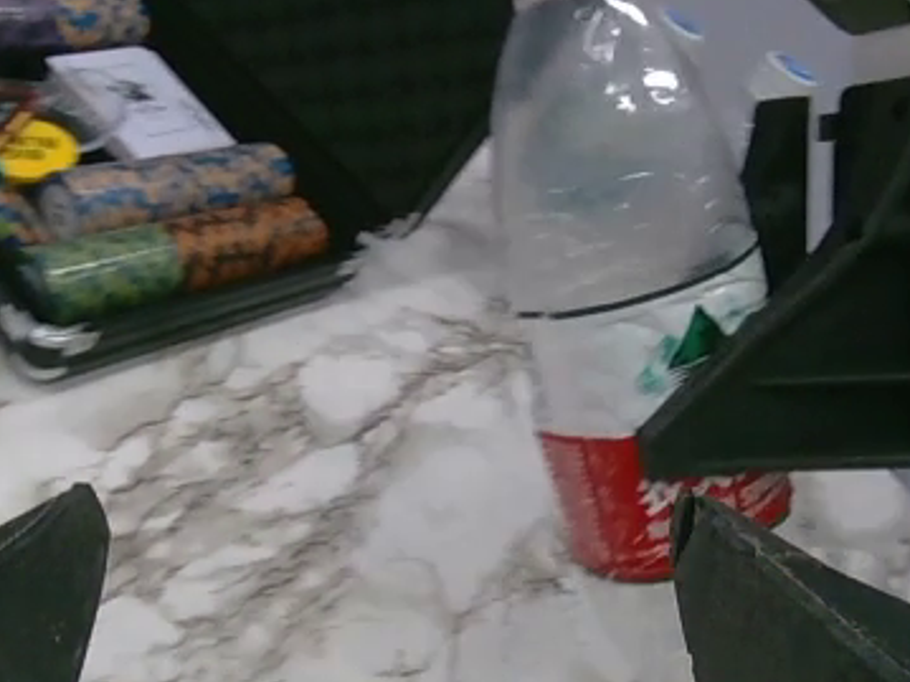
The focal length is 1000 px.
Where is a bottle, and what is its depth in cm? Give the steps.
Location: (627, 231)
Edges: (506, 254), (743, 201)
Size in the image = sqrt((743 - 506)^2 + (254 - 201)^2) = 243 px
True size ≈ 6.4 cm
Depth = focal length * true size / size in the image = 1000 * 6.4 / 243 = 26.3 cm
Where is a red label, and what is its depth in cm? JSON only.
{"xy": [619, 513], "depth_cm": 28.2}
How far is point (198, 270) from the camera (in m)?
0.47
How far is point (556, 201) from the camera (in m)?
0.26
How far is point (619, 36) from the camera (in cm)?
24.8
